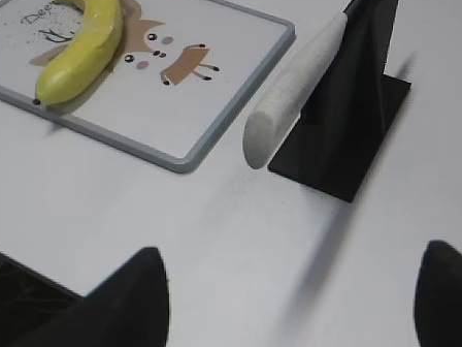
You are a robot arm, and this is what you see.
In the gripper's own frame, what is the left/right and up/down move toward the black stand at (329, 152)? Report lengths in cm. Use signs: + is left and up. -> (-3.2, -7.3)
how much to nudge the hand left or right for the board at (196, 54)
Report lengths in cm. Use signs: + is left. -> 9.0
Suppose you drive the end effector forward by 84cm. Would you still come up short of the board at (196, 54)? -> No
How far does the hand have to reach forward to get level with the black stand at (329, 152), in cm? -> 27.6
